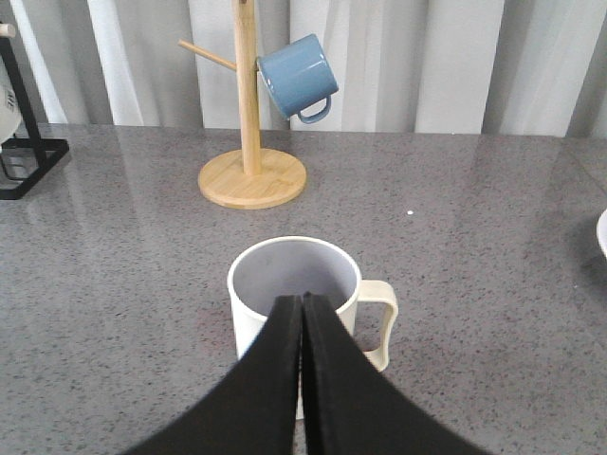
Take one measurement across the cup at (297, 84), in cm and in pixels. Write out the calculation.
Real size ≈ 6.8 cm
Endpoints: (270, 97), (330, 70)
Apparent size = √((330 − 270)² + (97 − 70)²) = 66 px
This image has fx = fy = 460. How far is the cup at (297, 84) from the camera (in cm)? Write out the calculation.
Distance = focal length × real size ÷ apparent size = 460 × 6.8 ÷ 66 = 47.4 cm
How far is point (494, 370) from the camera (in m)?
0.35
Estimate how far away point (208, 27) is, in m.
0.66
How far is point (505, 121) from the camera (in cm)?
67.9
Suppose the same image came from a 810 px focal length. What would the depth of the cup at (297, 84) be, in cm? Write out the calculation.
Distance = focal length × real size ÷ apparent size = 810 × 6.8 ÷ 66 = 83.5 cm
